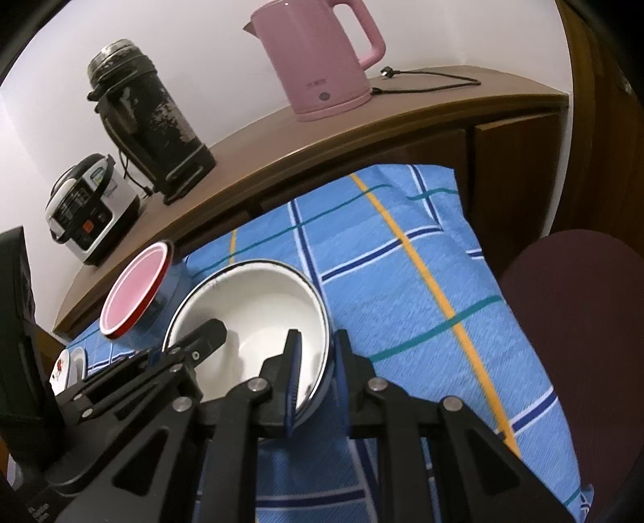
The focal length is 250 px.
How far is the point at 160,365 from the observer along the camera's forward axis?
0.10m

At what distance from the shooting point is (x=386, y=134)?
0.876 feet

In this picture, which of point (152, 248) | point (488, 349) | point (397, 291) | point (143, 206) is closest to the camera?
point (488, 349)

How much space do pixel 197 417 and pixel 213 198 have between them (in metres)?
0.28

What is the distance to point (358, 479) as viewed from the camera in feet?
0.33

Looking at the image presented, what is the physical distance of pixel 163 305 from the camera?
0.18 meters

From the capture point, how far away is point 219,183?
308 millimetres

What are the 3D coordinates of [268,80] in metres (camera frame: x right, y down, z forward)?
(-0.118, -0.500, 0.478)

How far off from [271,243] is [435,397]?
0.663 ft

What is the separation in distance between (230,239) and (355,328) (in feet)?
0.65

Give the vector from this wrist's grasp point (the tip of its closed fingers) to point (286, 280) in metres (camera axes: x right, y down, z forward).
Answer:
(-0.017, -0.033, 0.013)

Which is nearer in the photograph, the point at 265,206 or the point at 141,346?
the point at 141,346

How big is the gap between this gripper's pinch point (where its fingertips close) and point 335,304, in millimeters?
54

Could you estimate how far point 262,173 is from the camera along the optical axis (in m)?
0.28

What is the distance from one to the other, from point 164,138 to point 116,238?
24.8 centimetres

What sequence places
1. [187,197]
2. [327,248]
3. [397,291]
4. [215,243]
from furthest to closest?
1. [187,197]
2. [215,243]
3. [327,248]
4. [397,291]

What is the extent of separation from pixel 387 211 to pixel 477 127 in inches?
9.77

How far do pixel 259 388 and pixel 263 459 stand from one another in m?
0.10

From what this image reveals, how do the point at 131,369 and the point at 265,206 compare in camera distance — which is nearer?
the point at 131,369

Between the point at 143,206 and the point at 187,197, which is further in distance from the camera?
the point at 143,206

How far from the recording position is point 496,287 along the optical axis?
5.76 inches

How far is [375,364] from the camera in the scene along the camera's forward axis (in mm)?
141

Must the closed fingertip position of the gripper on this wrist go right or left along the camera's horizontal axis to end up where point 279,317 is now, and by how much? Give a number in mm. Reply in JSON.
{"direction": "left", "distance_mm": 23}

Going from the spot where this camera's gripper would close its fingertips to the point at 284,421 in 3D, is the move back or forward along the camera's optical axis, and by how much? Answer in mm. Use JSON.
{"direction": "back", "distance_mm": 66}

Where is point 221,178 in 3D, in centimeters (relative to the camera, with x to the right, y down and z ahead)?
(-13.5, -14.0, 31.9)

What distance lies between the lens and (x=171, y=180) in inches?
12.83

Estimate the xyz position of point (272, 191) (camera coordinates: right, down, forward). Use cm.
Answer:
(-5.6, -11.0, 30.8)
